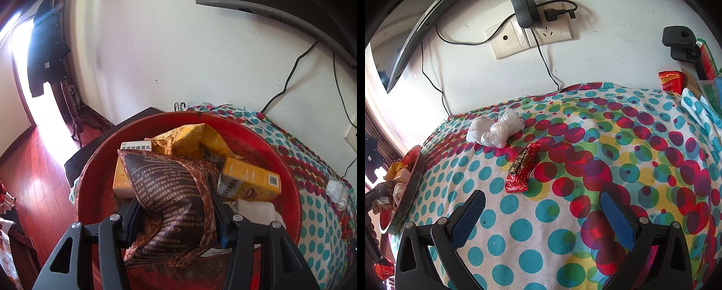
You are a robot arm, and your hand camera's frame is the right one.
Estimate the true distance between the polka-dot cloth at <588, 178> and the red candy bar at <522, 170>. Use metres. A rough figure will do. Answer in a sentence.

As the crow flies, the polka-dot cloth at <588, 178> to the red candy bar at <522, 170> is 0.07 metres.

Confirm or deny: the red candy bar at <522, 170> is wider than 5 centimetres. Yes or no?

No.

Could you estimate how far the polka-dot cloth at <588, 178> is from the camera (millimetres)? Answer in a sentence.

The z-distance from the camera to the polka-dot cloth at <588, 178> is 132 millimetres.

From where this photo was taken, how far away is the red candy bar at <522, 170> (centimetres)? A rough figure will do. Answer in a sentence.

The z-distance from the camera to the red candy bar at <522, 170> is 15 centimetres.

